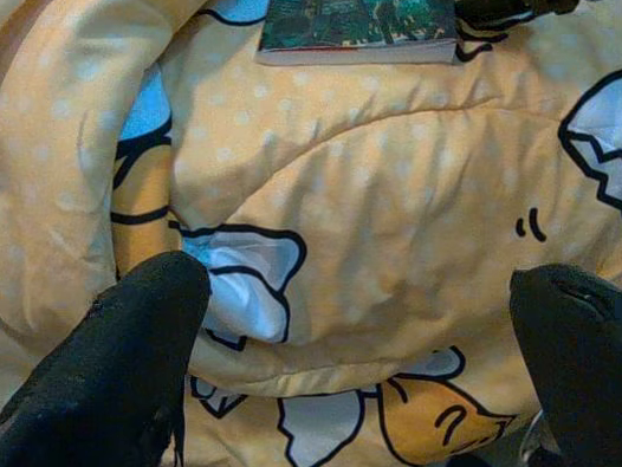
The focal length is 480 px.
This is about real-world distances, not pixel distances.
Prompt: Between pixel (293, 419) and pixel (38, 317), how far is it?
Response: roughly 271mm

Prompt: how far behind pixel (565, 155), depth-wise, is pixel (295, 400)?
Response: roughly 174mm

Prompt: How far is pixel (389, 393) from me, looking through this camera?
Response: roughly 514mm

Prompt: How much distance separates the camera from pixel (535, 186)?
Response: roughly 320mm

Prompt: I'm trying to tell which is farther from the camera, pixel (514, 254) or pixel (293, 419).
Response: pixel (293, 419)

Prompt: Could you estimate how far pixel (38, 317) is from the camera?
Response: roughly 317mm

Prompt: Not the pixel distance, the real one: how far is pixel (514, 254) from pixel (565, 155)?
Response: roughly 75mm

